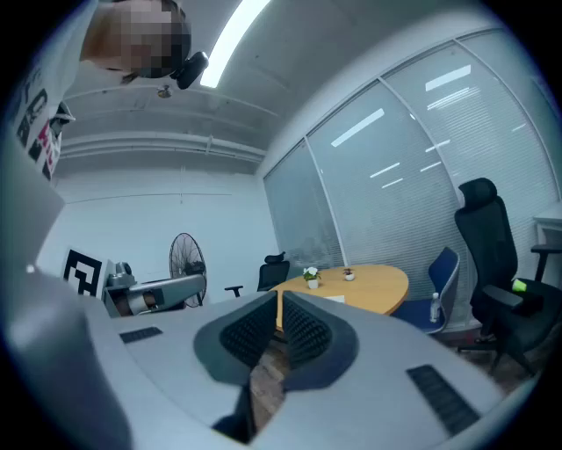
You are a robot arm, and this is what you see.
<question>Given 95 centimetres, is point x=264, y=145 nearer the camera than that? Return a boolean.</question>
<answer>false</answer>
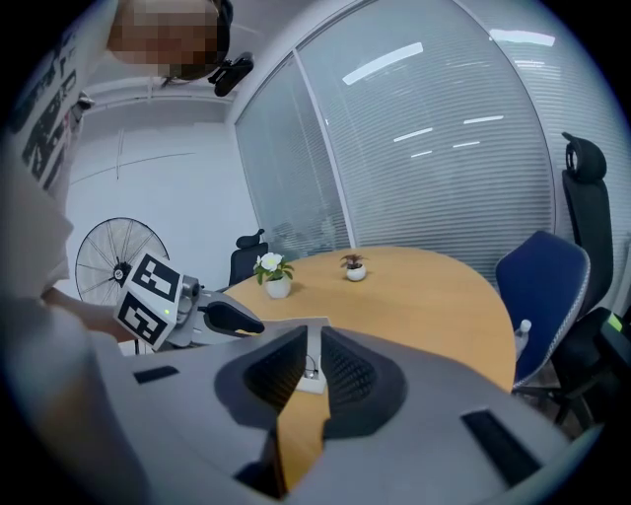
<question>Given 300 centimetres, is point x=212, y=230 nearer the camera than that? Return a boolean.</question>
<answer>true</answer>
